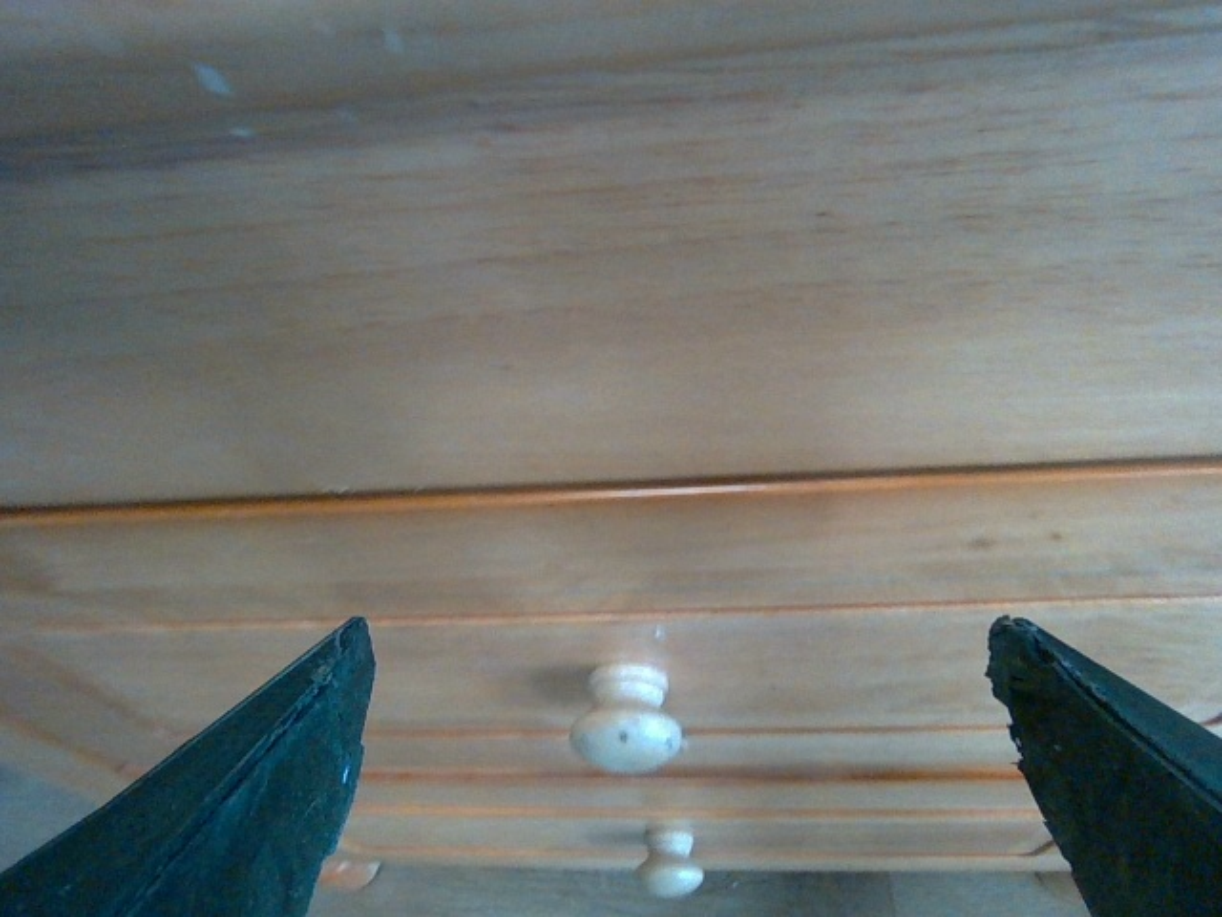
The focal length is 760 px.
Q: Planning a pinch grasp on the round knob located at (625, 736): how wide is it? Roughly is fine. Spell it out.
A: Twenty millimetres
